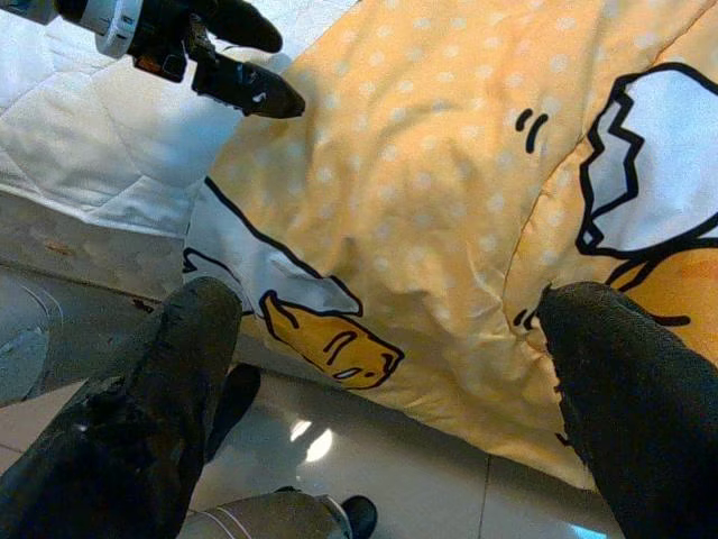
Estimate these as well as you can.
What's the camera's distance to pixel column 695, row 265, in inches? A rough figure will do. 10 in
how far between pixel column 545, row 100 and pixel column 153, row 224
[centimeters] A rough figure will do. 34 cm
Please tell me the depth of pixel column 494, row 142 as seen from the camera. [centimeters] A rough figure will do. 30 cm
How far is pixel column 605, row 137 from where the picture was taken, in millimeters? 291 mm
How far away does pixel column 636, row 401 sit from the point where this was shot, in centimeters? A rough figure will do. 7 cm
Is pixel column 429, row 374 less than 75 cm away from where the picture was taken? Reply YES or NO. YES
